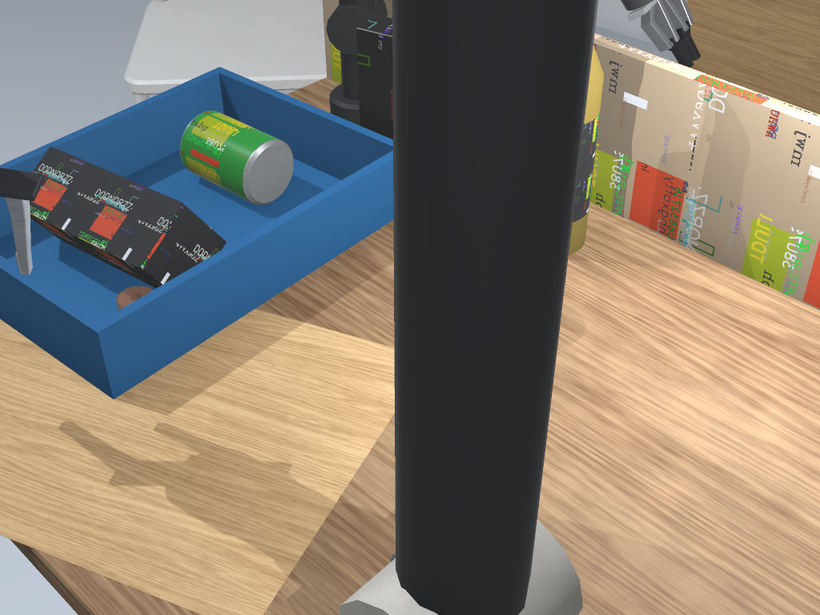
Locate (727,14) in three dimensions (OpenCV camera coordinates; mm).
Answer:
(807, -744, 2742)

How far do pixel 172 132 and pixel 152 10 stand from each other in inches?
46.18

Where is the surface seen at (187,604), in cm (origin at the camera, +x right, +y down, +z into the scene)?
(-15.8, 21.1, 76.9)

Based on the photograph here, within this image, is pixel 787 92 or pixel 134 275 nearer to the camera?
pixel 134 275

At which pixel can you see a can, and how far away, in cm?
[237, 157], 113.5 cm

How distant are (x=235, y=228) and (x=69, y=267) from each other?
174mm

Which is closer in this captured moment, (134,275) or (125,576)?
(125,576)

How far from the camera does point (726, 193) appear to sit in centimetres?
106.1

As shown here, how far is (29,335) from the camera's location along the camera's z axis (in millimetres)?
997

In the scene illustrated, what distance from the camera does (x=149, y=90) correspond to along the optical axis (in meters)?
2.055

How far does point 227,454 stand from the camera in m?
0.885

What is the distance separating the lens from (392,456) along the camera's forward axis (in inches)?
34.72

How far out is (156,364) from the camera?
96.2 centimetres

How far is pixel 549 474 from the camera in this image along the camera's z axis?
86.6cm

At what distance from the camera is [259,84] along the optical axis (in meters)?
1.247

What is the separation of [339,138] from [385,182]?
9.9 cm

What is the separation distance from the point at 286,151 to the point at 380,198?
0.122m

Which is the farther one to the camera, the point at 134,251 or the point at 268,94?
the point at 268,94
